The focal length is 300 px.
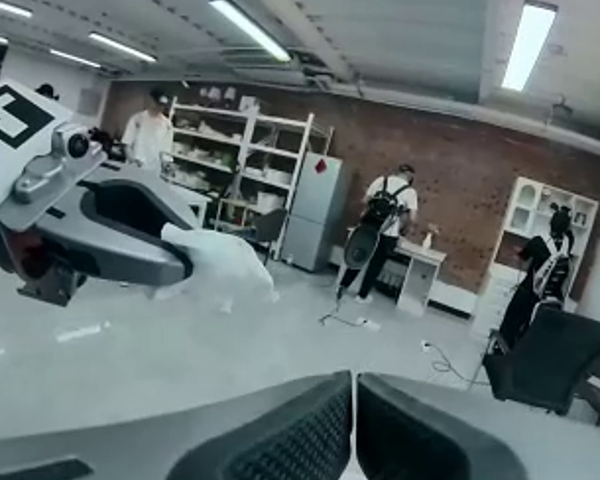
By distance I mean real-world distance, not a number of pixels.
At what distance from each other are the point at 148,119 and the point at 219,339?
7.078ft

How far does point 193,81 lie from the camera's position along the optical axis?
17.154 ft

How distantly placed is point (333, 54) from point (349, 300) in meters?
3.049

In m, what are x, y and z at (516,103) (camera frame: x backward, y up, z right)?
(-2.903, 1.745, 2.675)

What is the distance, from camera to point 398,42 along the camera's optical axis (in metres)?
2.667

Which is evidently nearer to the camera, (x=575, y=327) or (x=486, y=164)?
(x=575, y=327)

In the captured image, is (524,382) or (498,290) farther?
(498,290)

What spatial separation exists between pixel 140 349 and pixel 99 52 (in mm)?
6378

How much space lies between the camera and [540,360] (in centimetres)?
115.6

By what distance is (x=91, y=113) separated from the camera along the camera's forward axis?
583.6cm

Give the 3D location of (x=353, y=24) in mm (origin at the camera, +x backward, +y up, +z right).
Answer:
(-2621, 2237, 477)

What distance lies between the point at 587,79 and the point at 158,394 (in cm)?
418.1

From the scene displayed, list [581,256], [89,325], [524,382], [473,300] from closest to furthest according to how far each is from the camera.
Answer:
[524,382]
[89,325]
[581,256]
[473,300]

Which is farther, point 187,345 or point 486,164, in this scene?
point 486,164

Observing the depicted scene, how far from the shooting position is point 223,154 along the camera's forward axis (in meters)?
4.759

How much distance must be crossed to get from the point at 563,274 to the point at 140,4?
5811 mm

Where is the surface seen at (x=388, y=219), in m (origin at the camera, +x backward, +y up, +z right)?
(-3.087, 0.220, 0.948)

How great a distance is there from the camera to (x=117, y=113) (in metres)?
6.143

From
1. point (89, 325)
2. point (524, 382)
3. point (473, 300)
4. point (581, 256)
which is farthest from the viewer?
point (473, 300)

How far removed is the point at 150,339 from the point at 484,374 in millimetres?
2640

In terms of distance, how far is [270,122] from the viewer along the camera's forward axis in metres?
4.207

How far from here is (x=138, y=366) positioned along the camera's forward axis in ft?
5.381

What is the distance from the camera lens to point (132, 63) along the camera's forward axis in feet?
17.778
